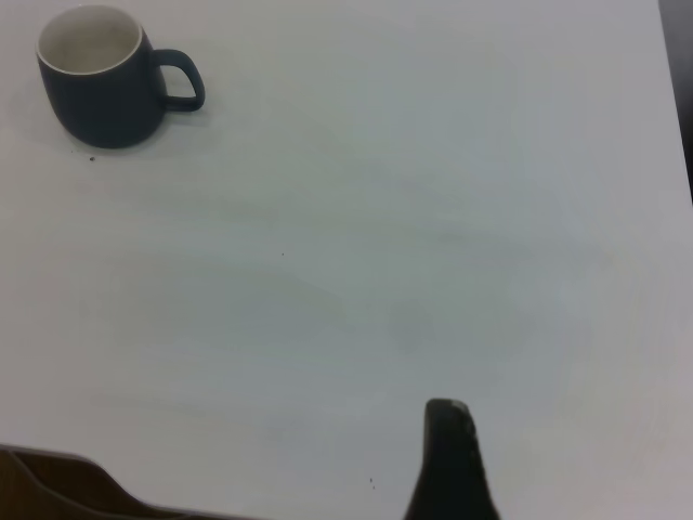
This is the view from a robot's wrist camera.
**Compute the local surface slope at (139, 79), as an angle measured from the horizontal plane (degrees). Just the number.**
87

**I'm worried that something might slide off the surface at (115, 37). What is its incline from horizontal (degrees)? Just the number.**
69

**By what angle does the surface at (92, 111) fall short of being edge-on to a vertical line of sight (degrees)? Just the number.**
0

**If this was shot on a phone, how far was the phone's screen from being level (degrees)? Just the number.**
28

